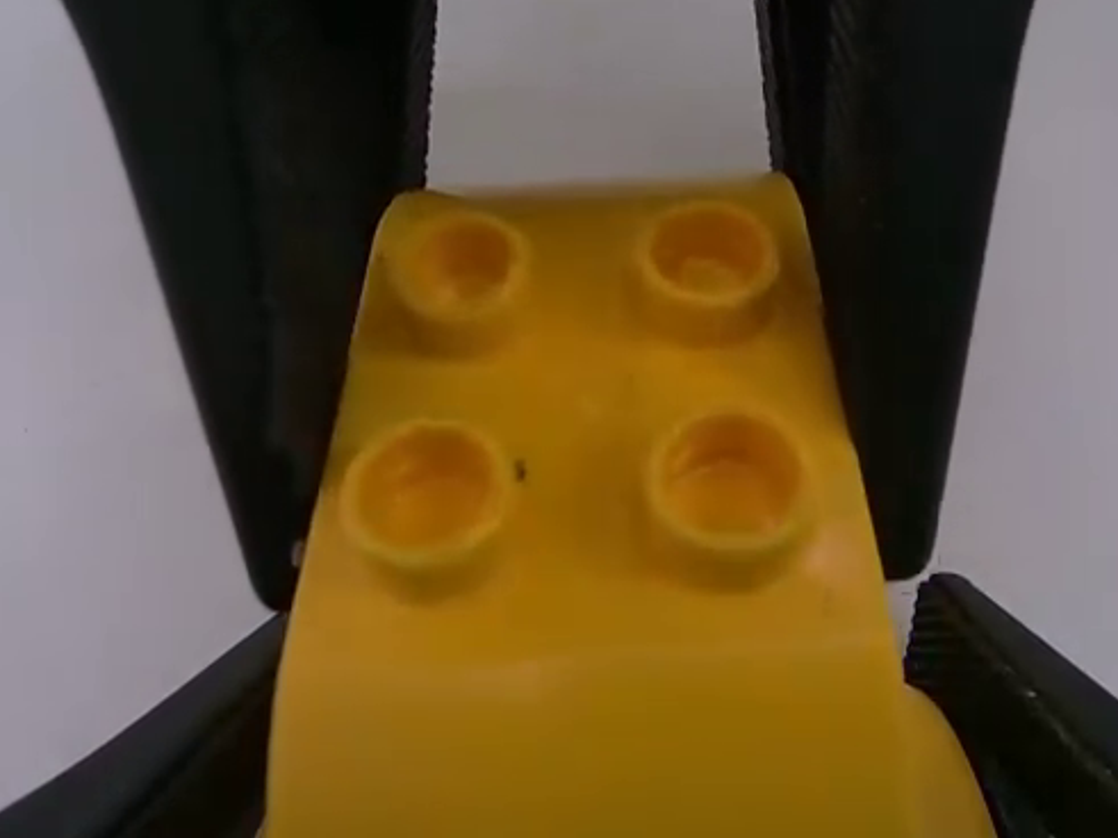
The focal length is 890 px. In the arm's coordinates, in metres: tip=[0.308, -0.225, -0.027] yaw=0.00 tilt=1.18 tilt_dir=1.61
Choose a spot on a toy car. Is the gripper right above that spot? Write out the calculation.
Toy car: pixel (590, 734)
Where the gripper would land: (634, 631)
Offset right in the picture: about 0.002 m
Offset up in the picture: about -0.022 m
Picture right, in the arm's axes = (cos(yaw), sin(yaw)) = (cos(0.00), sin(0.00)) = (1.000, 0.000)
Picture up, in the arm's axes = (-sin(yaw), cos(yaw)) = (0.000, 1.000)
Move = offset right * picture right + offset up * picture up = 0.002 * (1.000, 0.000) + (-0.022) * (0.000, 1.000) = (0.002, -0.022) m
Goal = tip + move = (0.308, -0.225) + (0.002, -0.022) = (0.310, -0.247) m
Distance to move = sqrt(0.002^2 + (-0.022)^2) = 0.022 m
Lined up (within 0.02 m)? 0.022 >= 0.02, so no
